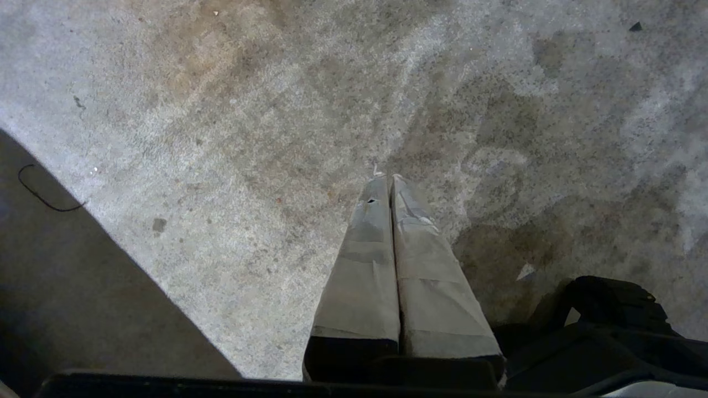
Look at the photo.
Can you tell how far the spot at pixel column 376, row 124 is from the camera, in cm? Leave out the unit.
46.9

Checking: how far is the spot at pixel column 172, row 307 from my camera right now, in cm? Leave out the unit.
54.3

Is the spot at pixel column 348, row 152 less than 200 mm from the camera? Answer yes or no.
no

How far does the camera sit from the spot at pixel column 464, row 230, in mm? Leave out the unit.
501

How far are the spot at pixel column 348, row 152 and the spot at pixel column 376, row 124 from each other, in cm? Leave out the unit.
5.3

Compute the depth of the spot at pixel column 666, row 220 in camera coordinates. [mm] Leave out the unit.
489

